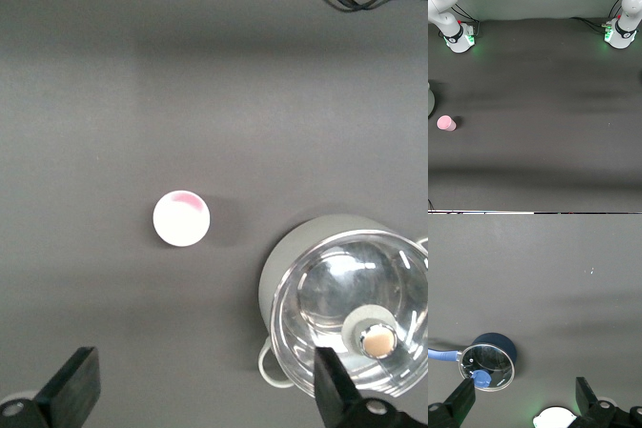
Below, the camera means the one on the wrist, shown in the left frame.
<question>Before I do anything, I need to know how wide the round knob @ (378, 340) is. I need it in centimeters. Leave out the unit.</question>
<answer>3.9</answer>
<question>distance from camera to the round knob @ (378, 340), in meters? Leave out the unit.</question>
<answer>0.425</answer>
